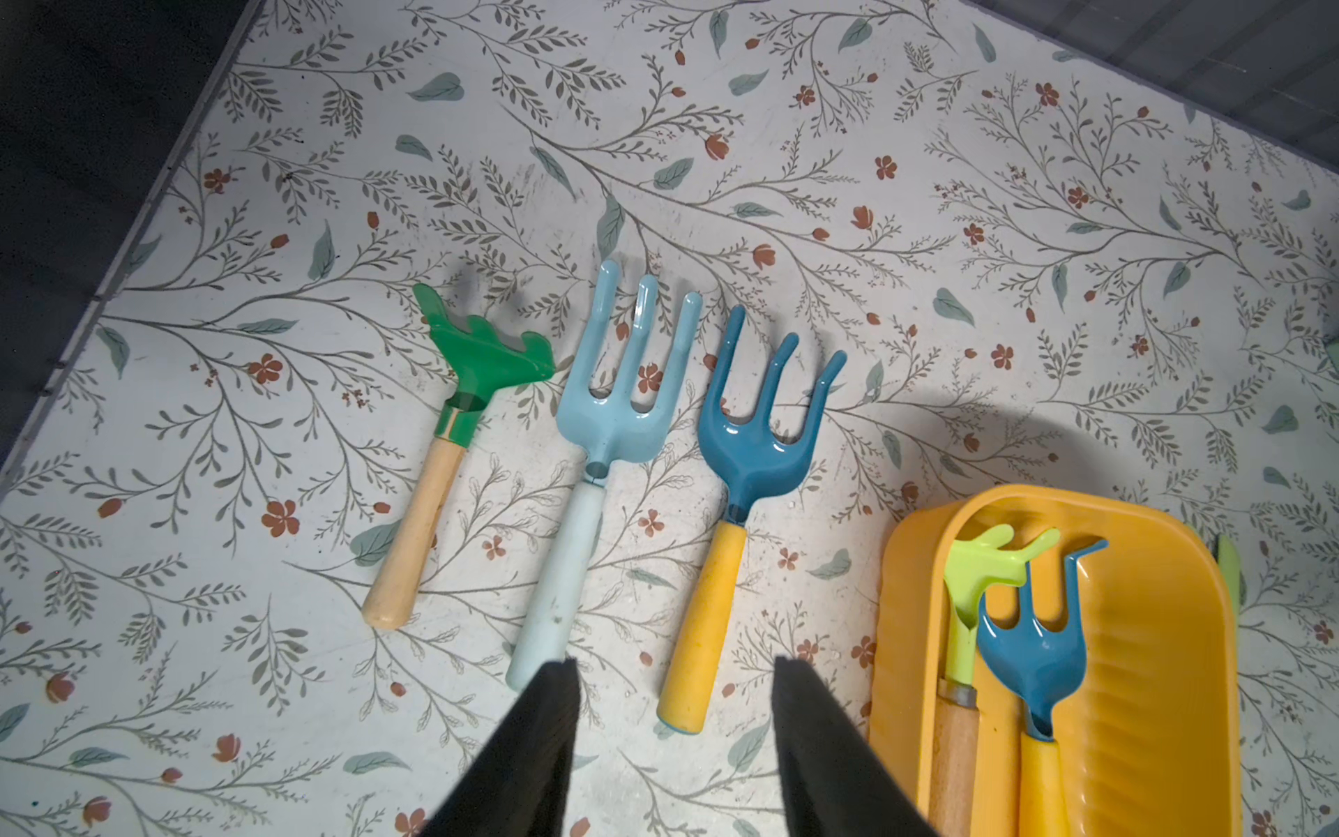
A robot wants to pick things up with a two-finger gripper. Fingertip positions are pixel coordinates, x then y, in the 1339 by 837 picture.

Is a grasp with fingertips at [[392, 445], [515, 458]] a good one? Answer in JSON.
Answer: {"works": true}

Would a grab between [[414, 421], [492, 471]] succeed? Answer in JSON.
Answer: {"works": true}

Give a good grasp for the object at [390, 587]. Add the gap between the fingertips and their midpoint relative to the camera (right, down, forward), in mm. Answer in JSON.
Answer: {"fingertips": [[409, 457], [489, 467]], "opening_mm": 42, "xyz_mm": [-118, 22, 253]}

